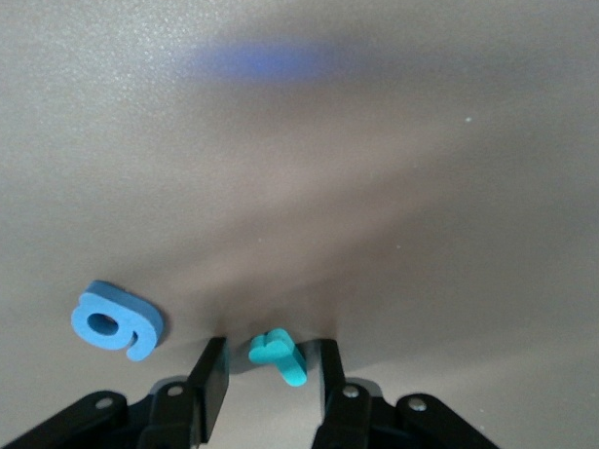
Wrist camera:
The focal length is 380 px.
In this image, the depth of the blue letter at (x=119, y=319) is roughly 5.5 inches.
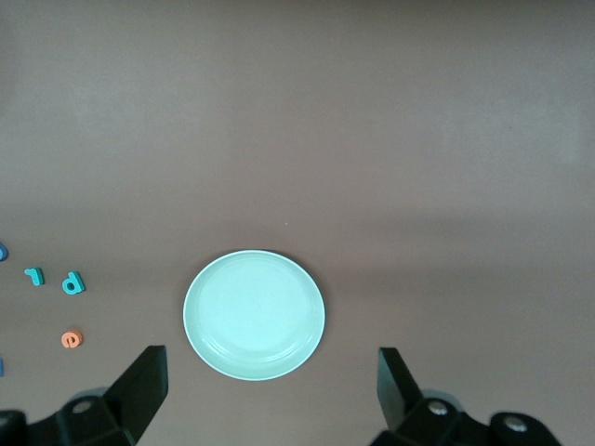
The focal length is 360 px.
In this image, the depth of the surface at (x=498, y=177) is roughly 19.5 inches.
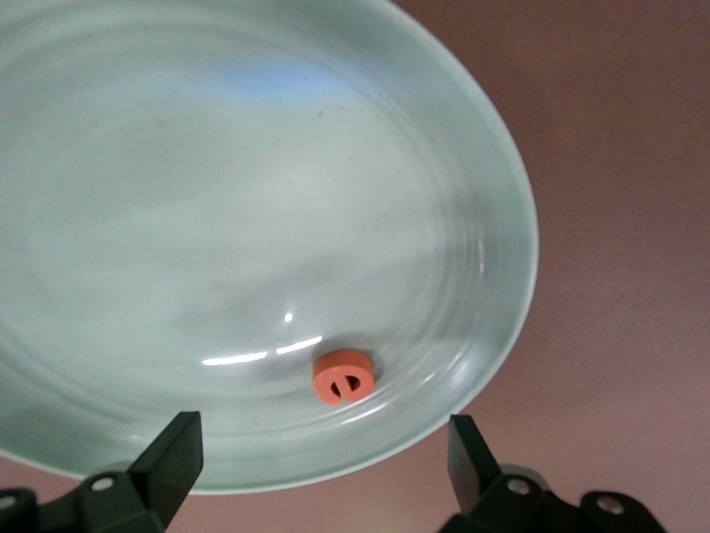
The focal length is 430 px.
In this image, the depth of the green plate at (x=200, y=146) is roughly 4.6 inches.
